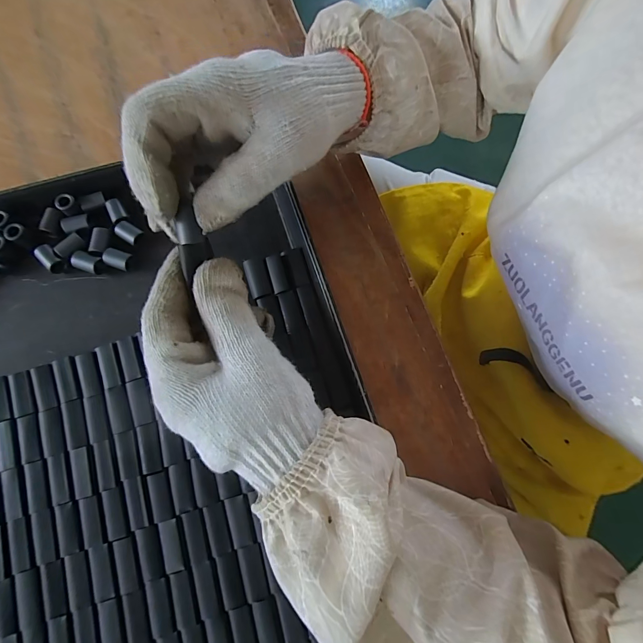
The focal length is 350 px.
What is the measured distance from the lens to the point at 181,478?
236mm

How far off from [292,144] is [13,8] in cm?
38.4

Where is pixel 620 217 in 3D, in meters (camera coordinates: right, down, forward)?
(0.162, -0.057, 0.190)

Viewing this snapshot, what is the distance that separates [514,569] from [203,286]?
0.21 meters

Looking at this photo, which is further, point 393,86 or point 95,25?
point 95,25

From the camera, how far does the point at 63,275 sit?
27.8 cm

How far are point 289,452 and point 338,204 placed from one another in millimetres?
216

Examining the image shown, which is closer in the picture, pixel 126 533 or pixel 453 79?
pixel 126 533

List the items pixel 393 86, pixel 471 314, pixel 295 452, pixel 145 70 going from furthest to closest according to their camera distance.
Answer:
pixel 471 314 > pixel 145 70 > pixel 393 86 > pixel 295 452

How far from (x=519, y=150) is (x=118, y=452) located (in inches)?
13.97

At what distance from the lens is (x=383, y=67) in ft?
0.71

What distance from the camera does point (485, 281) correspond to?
0.40 metres

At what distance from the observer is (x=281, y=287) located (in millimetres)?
268

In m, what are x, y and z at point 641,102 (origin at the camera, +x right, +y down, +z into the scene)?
(0.170, -0.116, 0.186)

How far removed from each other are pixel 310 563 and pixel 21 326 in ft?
0.90

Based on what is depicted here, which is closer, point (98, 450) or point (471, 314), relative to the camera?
point (98, 450)

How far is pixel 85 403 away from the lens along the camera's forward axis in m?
0.24

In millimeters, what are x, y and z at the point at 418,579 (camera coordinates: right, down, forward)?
(47, 123, 168)

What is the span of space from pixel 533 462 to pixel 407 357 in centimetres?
24.4

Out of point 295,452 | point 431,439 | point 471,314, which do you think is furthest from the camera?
point 471,314

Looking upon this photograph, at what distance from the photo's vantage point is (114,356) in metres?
0.25

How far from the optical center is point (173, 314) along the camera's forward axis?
0.18 metres

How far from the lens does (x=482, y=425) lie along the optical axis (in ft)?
1.33
